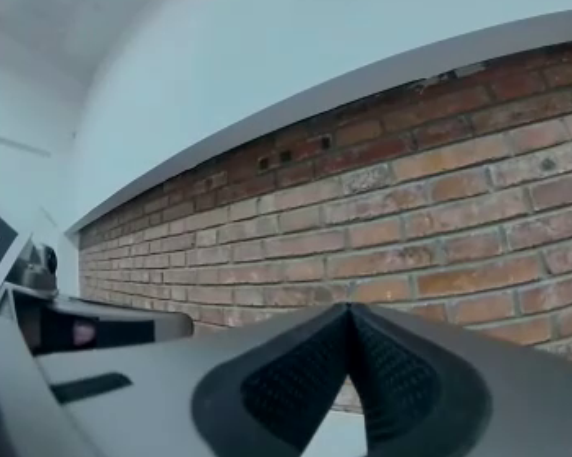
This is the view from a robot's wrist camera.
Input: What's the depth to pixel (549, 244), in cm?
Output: Pixel (549, 244) has a depth from the camera of 28.0 centimeters.
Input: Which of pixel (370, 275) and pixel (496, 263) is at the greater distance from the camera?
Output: Of pixel (370, 275) and pixel (496, 263), the more distant from the viewpoint is pixel (370, 275).
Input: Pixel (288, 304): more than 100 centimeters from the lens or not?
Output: No.
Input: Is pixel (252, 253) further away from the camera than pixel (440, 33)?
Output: Yes.
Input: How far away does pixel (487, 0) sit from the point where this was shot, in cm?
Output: Along the camera's viewing axis, pixel (487, 0) is 21.8 centimeters out.
